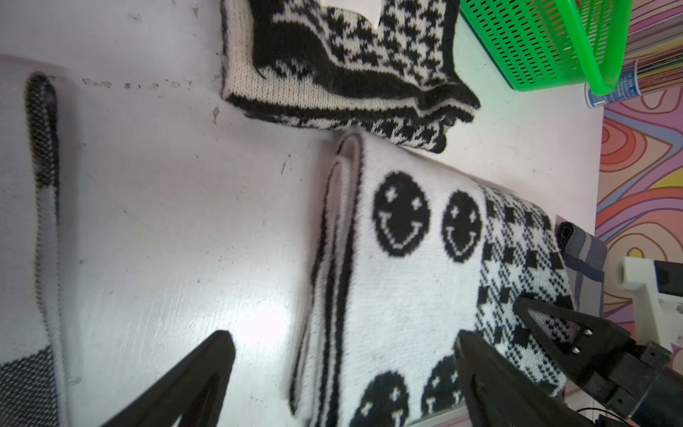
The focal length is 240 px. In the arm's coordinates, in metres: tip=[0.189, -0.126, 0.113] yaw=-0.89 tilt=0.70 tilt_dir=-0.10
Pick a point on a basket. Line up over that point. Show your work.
Basket: pixel (535, 40)
Spot straight below the gripper: (273, 280)
Gap right in the picture ~ 0.281 m
Gap up in the picture ~ 0.231 m
Picture right, in the arm's axes = (cos(yaw), sin(yaw)) = (cos(-0.89), sin(-0.89)) = (0.629, -0.777)
Picture up, in the arm's axes = (-sin(yaw), cos(yaw)) = (0.777, 0.629)
Move = gap right * picture right + gap up * picture up = 0.281 * (0.629, -0.777) + 0.231 * (0.777, 0.629) = (0.356, -0.073) m
Goal = tip + move = (0.189, -0.126) + (0.356, -0.073) = (0.545, -0.199) m
Distance to move = sqrt(0.356**2 + (-0.073)**2) = 0.363 m
Lined up already (within 0.02 m)? 0.363 >= 0.02, so no
